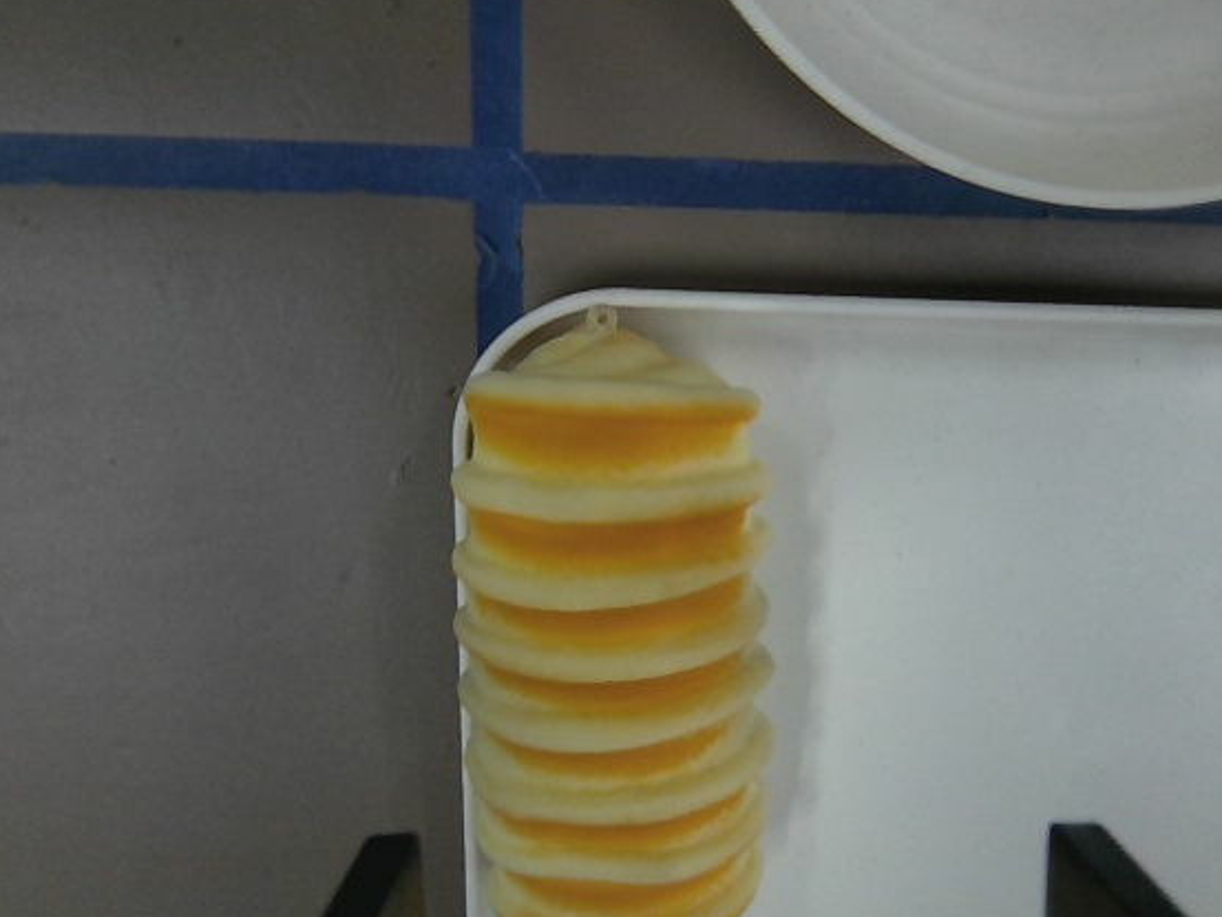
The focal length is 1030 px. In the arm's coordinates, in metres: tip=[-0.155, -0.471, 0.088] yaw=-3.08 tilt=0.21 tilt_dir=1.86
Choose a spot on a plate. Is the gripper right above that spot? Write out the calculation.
Plate: at (1081, 78)
Spot straight below the gripper: (698, 694)
Error right in the image ≈ 0.079 m
Error up in the image ≈ 0.115 m
Image right, in the arm's axes = (cos(yaw), sin(yaw)) = (cos(-3.08), sin(-3.08)) = (-0.998, -0.062)
Image up, in the arm's axes = (-sin(yaw), cos(yaw)) = (0.062, -0.998)
Move = error right · image right + error up · image up = 0.079 · (-0.998, -0.062) + 0.115 · (0.062, -0.998) = (-0.072, -0.120) m
Goal = tip + move = (-0.155, -0.471) + (-0.072, -0.120) = (-0.227, -0.591) m
Length of the move = √((-0.072)² + (-0.120)²) = 0.140 m
Lined up (within 0.02 m)? 0.140 ≥ 0.02, so no
